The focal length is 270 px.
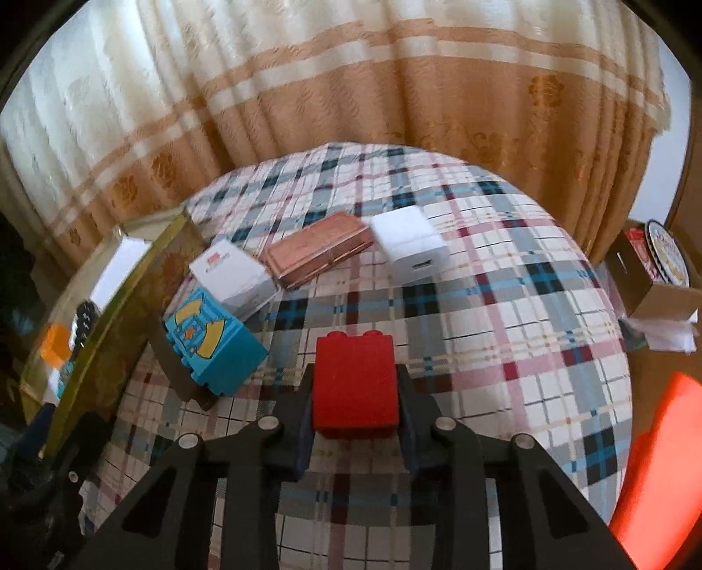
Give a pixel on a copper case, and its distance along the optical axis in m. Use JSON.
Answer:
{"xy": [320, 250], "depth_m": 0.178}

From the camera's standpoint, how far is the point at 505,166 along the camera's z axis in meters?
0.425

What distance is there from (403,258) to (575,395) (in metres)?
0.121

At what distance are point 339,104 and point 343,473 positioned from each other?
42.5 centimetres

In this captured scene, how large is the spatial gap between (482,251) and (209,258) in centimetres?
20.3

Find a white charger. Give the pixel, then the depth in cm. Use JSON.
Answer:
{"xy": [410, 246], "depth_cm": 15.7}

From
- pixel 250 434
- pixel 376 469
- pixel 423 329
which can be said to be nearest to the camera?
pixel 250 434

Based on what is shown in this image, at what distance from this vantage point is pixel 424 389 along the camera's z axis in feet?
0.395

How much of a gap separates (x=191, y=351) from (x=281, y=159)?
1.052 ft

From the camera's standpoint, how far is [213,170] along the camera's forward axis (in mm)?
417

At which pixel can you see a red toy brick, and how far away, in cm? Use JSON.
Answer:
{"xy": [356, 386], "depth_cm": 9.7}

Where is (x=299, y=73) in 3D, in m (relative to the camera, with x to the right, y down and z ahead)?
(-0.081, -0.337, 0.285)

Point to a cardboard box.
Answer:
[654, 272]

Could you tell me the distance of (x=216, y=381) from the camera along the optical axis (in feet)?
0.426

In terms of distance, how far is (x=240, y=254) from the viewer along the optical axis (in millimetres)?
184

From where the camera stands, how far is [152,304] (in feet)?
0.624

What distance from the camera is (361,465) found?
104 mm

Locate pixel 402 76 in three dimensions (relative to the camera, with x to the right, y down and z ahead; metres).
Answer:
(0.073, -0.343, 0.298)

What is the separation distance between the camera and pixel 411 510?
85 millimetres

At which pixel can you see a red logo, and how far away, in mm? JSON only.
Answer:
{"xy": [213, 258], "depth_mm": 190}

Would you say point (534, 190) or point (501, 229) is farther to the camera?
point (534, 190)

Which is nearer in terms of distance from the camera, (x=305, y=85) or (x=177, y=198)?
(x=305, y=85)
